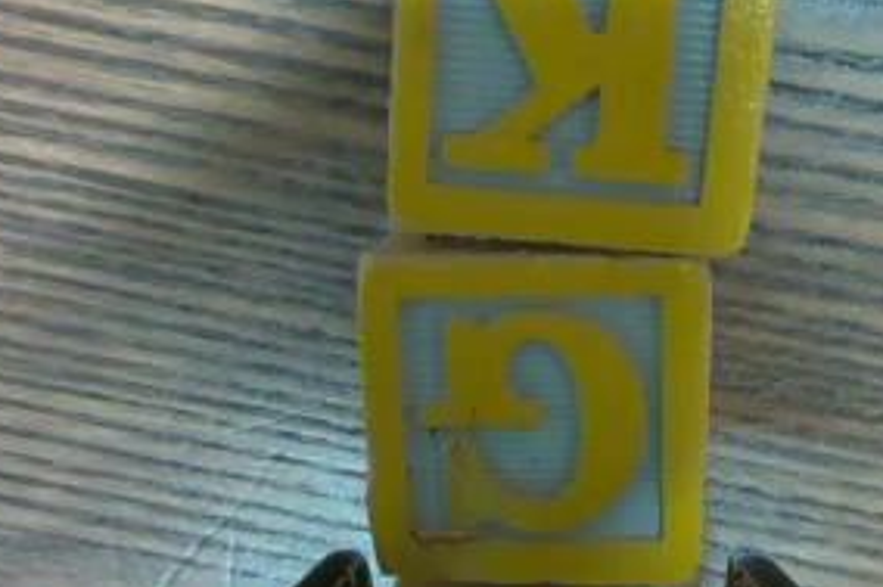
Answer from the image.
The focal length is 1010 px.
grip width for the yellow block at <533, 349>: 2.9 centimeters.
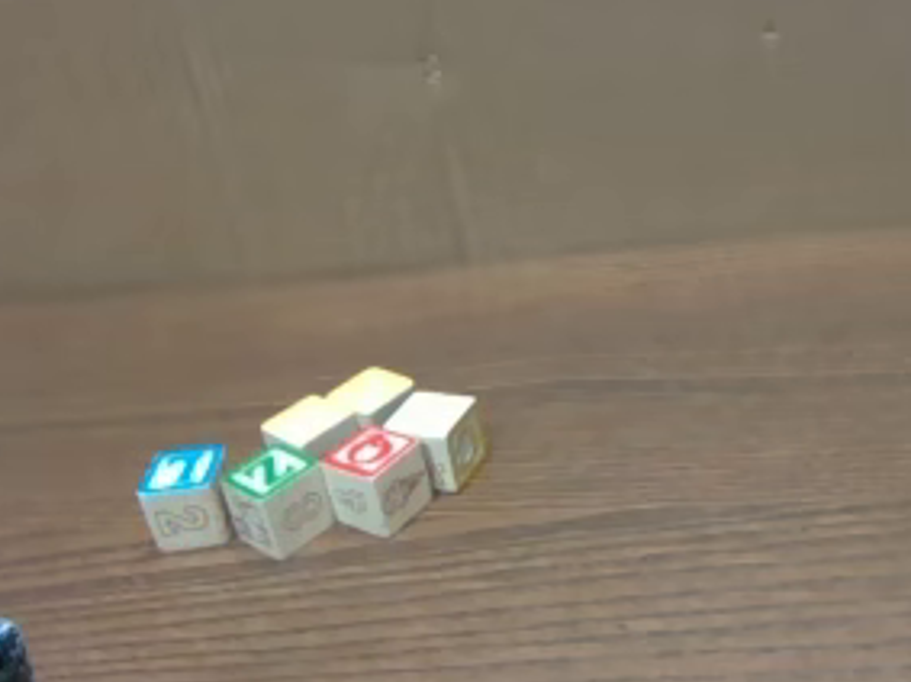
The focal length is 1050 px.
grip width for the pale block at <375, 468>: 4.2 centimeters.
